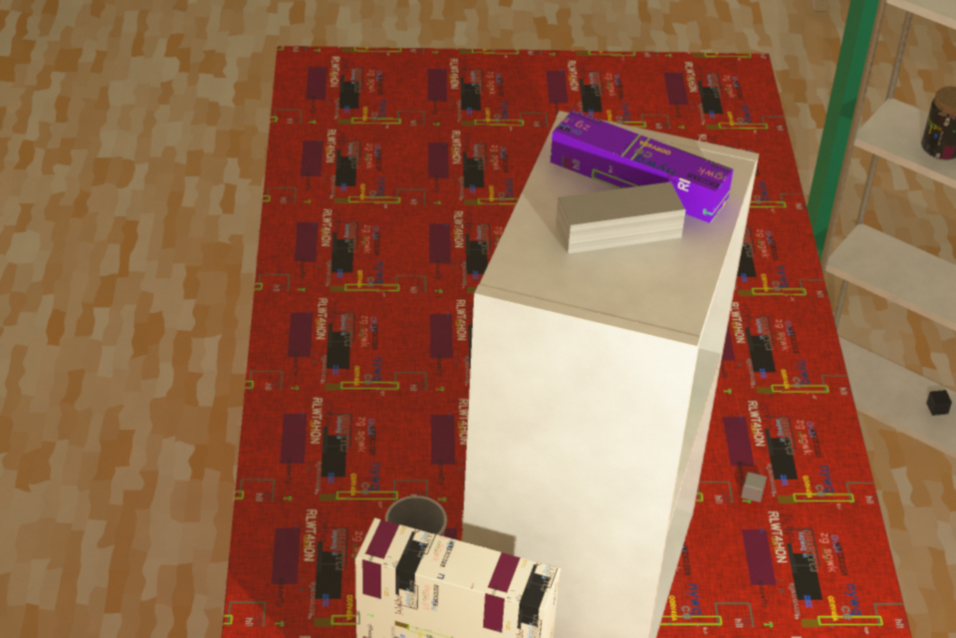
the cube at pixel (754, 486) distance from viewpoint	7.3 ft
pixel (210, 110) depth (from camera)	14.1 ft
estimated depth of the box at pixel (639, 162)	5.8 ft
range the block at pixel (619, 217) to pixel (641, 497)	0.9 ft
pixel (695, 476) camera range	7.1 ft
